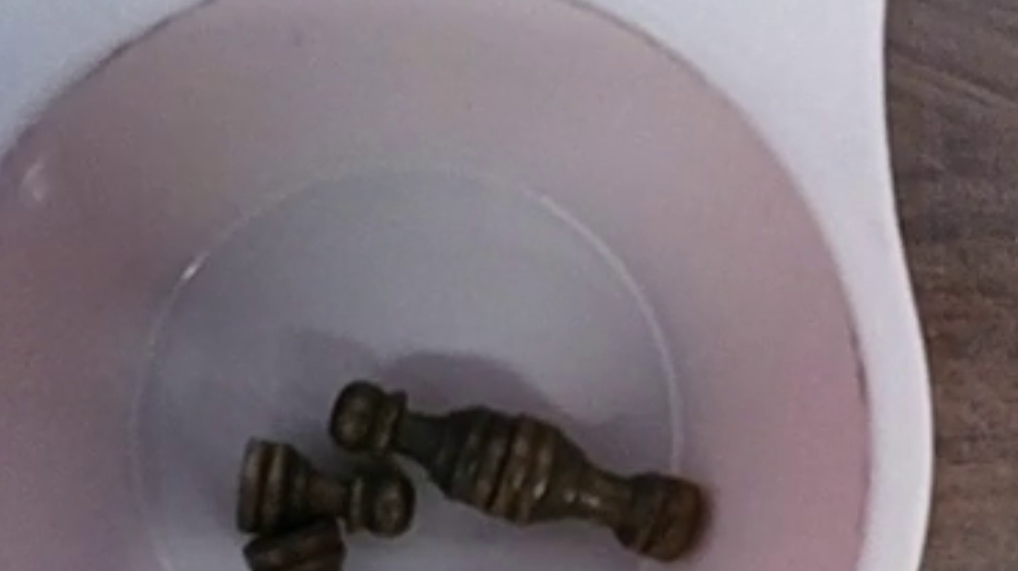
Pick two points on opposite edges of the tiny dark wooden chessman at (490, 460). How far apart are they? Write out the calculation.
Real size ~ 5.9 cm
Endpoints: (336, 409), (700, 530)
Size in the image = sqrt((700 - 336)**2 + (530 - 409)**2) = 384 px
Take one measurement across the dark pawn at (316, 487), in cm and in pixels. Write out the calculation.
Real size ~ 2.7 cm
Endpoints: (238, 486), (412, 490)
Size in the image = sqrt((412 - 238)**2 + (490 - 486)**2) = 174 px
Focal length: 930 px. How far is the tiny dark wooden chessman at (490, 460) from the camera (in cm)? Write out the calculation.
Distance from the camera = focal length * real size / size in the image = 930 * 5.9 / 384 = 14.3 cm
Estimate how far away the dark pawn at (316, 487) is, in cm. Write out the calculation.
Distance from the camera = focal length * real size / size in the image = 930 * 2.7 / 174 = 14.4 cm
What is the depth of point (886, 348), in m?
0.107
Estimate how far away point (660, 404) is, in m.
0.152
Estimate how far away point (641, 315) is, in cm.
15.1
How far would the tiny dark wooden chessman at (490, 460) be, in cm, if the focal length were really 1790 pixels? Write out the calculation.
Distance from the camera = focal length * real size / size in the image = 1790 * 5.9 / 384 = 27.5 cm
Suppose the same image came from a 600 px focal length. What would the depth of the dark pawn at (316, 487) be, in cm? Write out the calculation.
Distance from the camera = focal length * real size / size in the image = 600 * 2.7 / 174 = 9.3 cm
